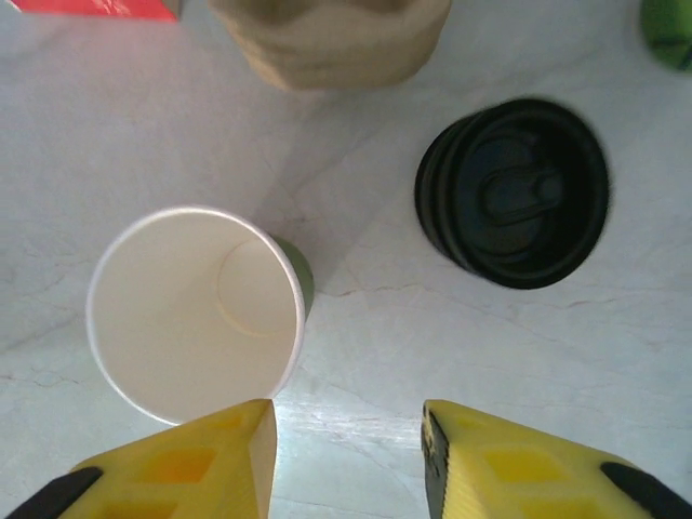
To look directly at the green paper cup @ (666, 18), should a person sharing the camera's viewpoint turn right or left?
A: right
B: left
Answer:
A
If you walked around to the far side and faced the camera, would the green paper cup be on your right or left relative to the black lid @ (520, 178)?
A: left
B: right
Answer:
A
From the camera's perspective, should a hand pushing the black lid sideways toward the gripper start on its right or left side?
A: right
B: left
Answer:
A
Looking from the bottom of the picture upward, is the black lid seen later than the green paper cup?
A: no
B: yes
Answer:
A
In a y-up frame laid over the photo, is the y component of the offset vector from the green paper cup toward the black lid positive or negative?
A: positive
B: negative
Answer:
B
